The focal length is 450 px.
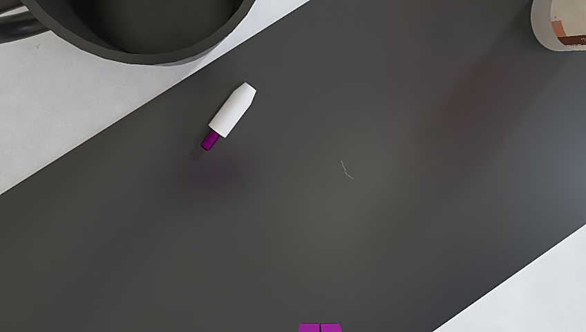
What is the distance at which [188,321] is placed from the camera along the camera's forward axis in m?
0.25

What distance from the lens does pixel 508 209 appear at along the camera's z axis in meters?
0.28

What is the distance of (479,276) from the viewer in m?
0.29

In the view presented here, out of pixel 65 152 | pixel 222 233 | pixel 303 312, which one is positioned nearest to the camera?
pixel 65 152

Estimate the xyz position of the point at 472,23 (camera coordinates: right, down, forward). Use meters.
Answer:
(0.101, -0.080, 0.251)

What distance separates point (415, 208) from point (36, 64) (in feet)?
0.71

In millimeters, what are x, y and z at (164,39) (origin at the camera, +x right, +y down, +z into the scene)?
(-62, -61, 215)

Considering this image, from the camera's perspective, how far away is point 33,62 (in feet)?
0.69

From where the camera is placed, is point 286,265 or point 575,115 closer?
point 286,265

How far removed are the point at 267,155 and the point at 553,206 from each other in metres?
0.19

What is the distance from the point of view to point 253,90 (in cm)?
22.5

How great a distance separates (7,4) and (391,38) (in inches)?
7.00

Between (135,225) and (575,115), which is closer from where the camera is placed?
(135,225)

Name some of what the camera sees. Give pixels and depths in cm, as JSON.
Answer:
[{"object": "plug", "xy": [229, 115], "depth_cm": 22.2}]

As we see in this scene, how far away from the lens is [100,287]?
23.7cm

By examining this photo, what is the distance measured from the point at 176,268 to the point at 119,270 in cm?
3.0

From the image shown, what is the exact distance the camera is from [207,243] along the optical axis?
0.803 feet

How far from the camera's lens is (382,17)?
0.24 m
